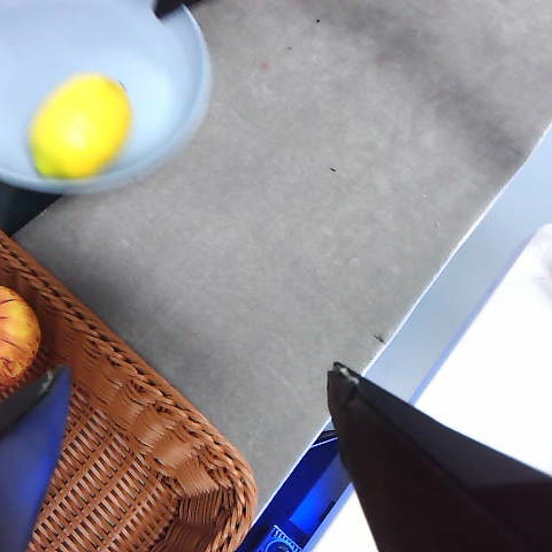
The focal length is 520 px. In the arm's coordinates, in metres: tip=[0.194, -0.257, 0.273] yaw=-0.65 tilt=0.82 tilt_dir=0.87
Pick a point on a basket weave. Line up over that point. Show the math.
Basket weave: pixel (150, 477)
Going straight down, the gripper lands at: (182, 479)
Error right in the image ≈ -0.023 m
Error up in the image ≈ 0.002 m
Image right, in the arm's axes = (cos(yaw), sin(yaw)) = (cos(-0.65), sin(-0.65)) = (0.796, -0.605)
Image up, in the arm's axes = (-sin(yaw), cos(yaw)) = (0.605, 0.796)
Move = error right × image right + error up × image up = -0.023 × (0.796, -0.605) + 0.002 × (0.605, 0.796) = (-0.017, 0.016) m
Goal = tip + move = (0.194, -0.257) + (-0.017, 0.016) = (0.177, -0.241) m
Length of the move = √((-0.017)² + 0.016²) = 0.023 m
Lined up before the move (within 0.02 m)? 0.023 ≥ 0.02, so no
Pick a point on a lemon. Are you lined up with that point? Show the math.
Lemon: pixel (81, 125)
Going straight down, the gripper lands at: (182, 479)
Error right in the image ≈ -0.079 m
Error up in the image ≈ 0.240 m
Image right, in the arm's axes = (cos(yaw), sin(yaw)) = (cos(-0.65), sin(-0.65)) = (0.796, -0.605)
Image up, in the arm's axes = (-sin(yaw), cos(yaw)) = (0.605, 0.796)
Move = error right × image right + error up × image up = -0.079 × (0.796, -0.605) + 0.240 × (0.605, 0.796) = (0.082, 0.239) m
Goal = tip + move = (0.194, -0.257) + (0.082, 0.239) = (0.276, -0.018) m
Length of the move = √(0.082² + 0.239²) = 0.253 m
Lined up (within 0.02 m)? 0.253 ≥ 0.02, so no
